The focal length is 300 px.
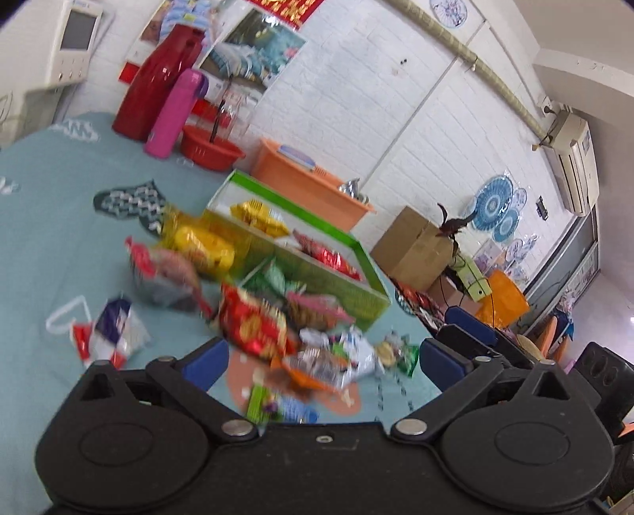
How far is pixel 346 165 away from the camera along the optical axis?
0.902 metres

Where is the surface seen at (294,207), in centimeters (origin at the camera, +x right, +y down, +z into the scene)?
(-5.6, -11.5, 52.6)

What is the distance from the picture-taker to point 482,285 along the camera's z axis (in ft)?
3.596

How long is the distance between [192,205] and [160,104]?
30.1 centimetres

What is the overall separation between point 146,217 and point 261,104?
534mm

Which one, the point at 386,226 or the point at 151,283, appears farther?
the point at 386,226

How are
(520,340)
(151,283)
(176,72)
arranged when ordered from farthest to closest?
1. (520,340)
2. (176,72)
3. (151,283)

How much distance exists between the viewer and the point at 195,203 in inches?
17.74

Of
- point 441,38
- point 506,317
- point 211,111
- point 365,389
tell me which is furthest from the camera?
point 506,317

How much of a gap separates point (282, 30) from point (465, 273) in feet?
3.598

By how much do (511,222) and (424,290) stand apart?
2.424 ft

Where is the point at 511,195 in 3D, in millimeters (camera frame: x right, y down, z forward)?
(943, -383, 1247)

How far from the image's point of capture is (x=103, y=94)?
49.9 cm

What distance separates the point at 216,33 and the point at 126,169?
44.2 centimetres

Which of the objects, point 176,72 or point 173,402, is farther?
point 176,72

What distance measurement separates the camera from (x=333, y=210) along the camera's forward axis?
679 millimetres

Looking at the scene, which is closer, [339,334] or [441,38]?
[339,334]

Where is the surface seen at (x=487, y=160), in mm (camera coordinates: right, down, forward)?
(699, -475, 1070)

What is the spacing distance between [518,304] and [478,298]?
1.181 feet

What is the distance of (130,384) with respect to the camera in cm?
7.4

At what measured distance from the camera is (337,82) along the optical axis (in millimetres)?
725

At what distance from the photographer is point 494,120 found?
0.955 metres

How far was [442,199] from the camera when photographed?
3.663ft
